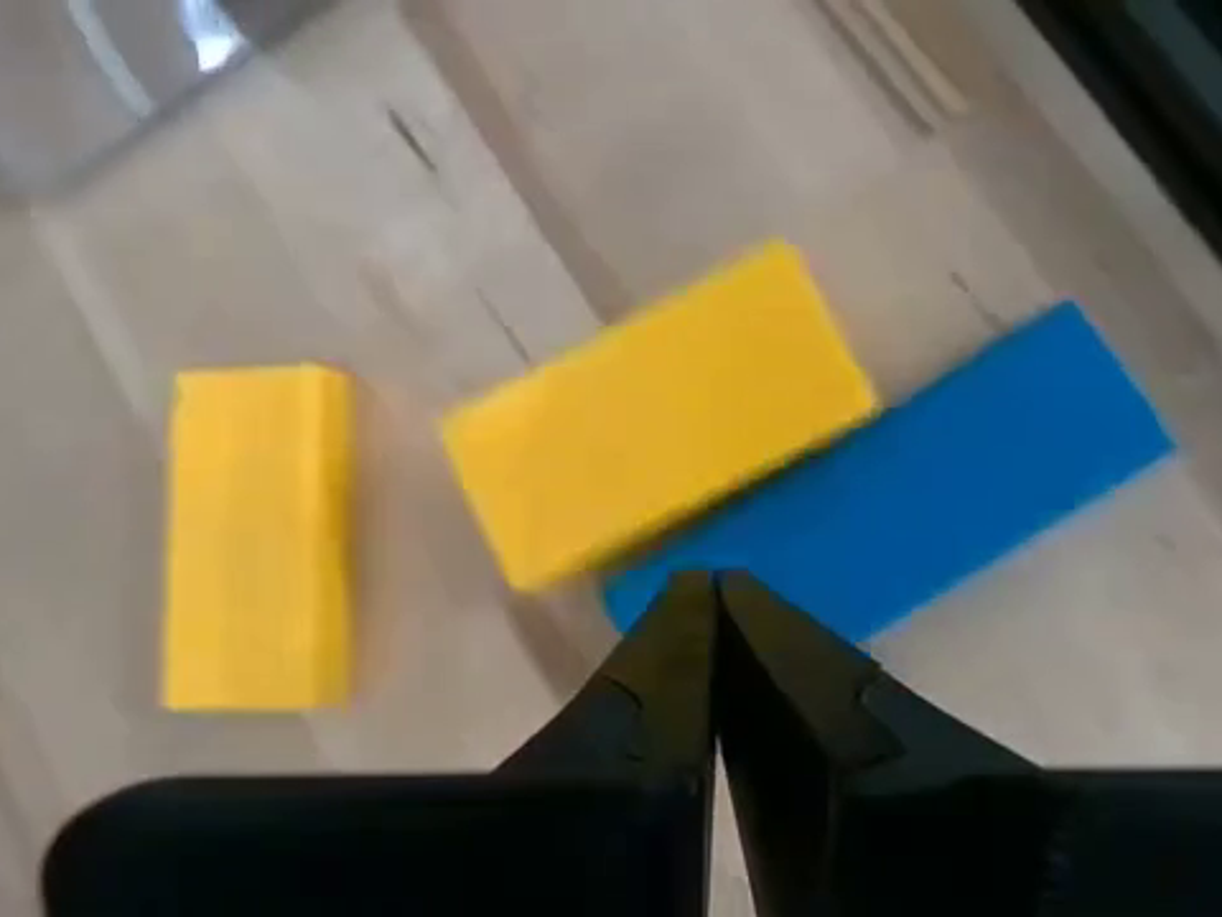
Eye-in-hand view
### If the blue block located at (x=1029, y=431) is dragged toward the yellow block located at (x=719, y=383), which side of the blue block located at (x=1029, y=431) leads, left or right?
left

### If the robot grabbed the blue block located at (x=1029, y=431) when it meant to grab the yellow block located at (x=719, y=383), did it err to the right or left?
right

